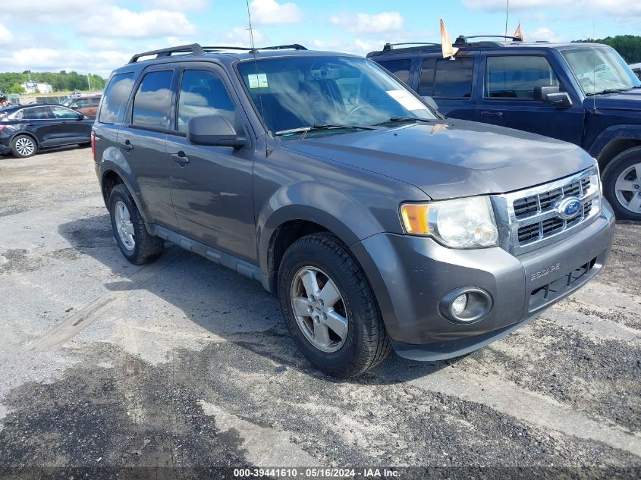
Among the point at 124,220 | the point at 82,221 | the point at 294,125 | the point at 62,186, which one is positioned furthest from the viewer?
the point at 62,186

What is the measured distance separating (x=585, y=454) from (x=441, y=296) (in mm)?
969

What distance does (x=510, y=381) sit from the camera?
3191 mm

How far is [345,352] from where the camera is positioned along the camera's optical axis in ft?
10.2

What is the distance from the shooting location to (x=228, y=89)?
12.5 ft

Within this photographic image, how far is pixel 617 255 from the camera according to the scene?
5.16 meters

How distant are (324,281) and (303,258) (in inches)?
7.5

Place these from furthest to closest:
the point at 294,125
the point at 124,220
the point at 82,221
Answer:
the point at 82,221
the point at 124,220
the point at 294,125

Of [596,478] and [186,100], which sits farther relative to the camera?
[186,100]

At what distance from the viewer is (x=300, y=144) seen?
11.3 ft

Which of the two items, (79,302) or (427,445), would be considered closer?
(427,445)

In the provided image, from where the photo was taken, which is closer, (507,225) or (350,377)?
(507,225)

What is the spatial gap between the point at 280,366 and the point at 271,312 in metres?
0.87

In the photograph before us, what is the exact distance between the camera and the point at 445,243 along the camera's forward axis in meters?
2.67

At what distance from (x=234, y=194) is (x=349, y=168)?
1.03m

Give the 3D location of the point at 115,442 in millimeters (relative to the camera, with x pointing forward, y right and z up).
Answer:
(2852, -1049, -1037)

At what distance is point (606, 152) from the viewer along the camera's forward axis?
626cm

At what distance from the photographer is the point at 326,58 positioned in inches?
167

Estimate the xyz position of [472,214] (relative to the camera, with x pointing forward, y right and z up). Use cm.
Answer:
(271, 74, 13)

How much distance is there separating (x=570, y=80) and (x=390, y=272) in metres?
4.75

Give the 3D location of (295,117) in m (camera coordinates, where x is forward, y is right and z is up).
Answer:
(3.69, -0.17, 0.81)

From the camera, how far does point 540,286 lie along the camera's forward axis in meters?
2.83

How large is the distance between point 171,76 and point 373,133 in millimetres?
1912
